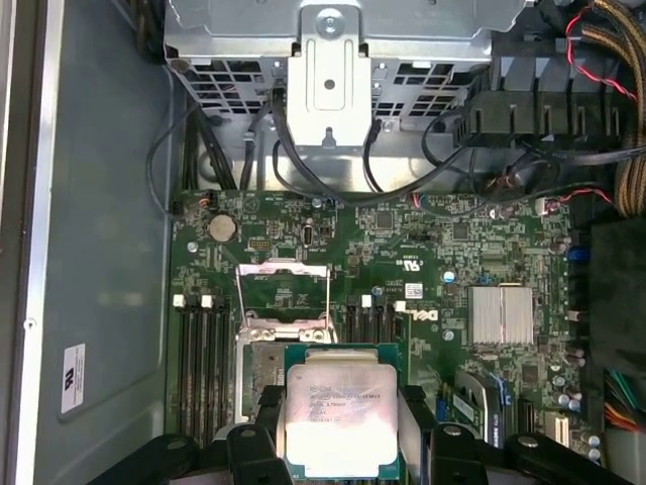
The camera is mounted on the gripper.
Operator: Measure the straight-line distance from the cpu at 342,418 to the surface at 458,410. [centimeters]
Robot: approximately 14.3 cm
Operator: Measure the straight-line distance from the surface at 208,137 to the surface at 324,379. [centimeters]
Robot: approximately 23.1 cm
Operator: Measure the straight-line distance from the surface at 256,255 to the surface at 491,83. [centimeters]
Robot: approximately 19.4 cm
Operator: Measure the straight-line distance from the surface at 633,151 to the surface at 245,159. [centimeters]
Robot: approximately 25.6 cm
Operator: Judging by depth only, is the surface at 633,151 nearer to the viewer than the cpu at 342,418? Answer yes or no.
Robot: no
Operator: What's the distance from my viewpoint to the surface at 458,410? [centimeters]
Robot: approximately 25.9 cm
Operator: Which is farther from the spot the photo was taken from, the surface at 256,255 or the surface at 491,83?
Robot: the surface at 256,255
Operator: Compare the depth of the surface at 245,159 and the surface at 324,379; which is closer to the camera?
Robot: the surface at 324,379
